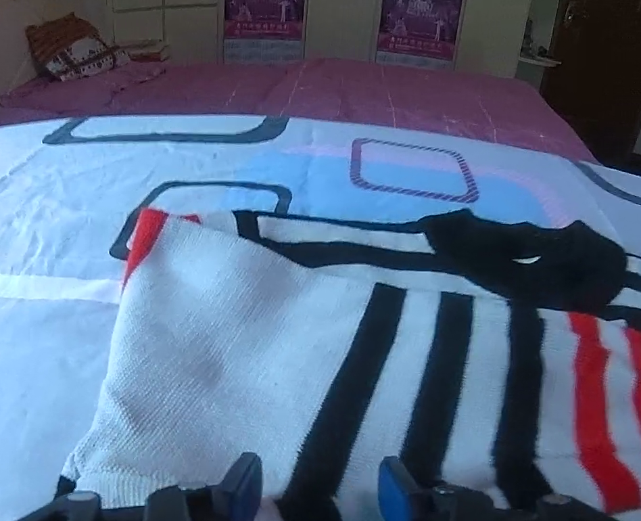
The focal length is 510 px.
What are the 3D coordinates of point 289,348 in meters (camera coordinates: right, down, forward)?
(-0.014, 0.040, 0.227)

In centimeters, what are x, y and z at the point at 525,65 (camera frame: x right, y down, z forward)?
(114.5, -115.8, 255.6)

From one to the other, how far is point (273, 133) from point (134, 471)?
367 millimetres

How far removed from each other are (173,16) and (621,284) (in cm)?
244.8

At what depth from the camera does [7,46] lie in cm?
133.4

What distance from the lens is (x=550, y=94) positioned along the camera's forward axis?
276.1 cm

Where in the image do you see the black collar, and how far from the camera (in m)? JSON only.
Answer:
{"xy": [529, 262], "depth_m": 0.308}

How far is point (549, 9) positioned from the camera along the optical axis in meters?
2.45

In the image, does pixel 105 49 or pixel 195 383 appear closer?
pixel 195 383

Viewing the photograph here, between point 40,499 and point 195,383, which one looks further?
point 195,383

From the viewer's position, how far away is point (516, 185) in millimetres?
425

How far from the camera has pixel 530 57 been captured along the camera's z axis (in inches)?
96.67

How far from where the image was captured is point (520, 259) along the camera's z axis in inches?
12.21

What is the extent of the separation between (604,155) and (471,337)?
10.692 ft

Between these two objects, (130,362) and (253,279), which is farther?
(253,279)

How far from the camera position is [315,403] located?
0.634 feet

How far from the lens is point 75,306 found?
249 mm

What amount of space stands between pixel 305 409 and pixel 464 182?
0.943ft
